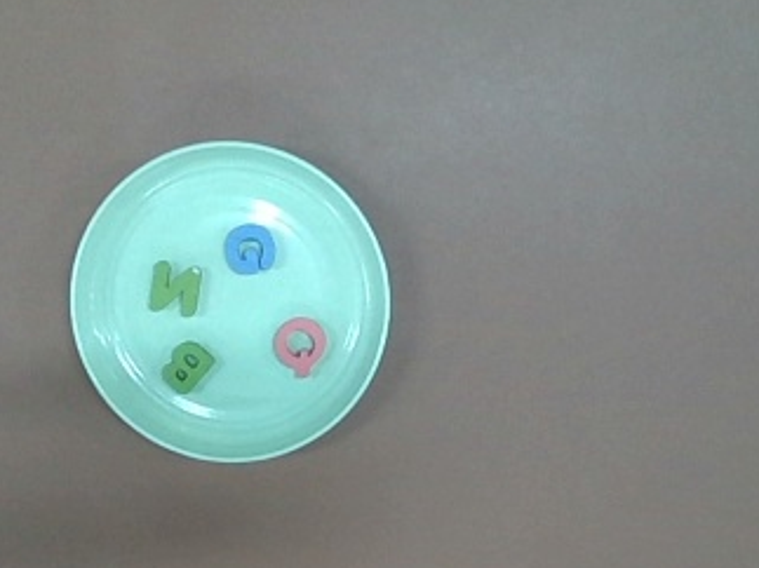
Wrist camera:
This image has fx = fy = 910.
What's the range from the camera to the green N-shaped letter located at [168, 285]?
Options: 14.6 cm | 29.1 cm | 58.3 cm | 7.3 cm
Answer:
58.3 cm
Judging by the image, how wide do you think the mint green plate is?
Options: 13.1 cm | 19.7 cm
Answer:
19.7 cm
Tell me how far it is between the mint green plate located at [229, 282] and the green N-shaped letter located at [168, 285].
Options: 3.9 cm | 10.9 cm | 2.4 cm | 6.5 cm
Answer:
3.9 cm
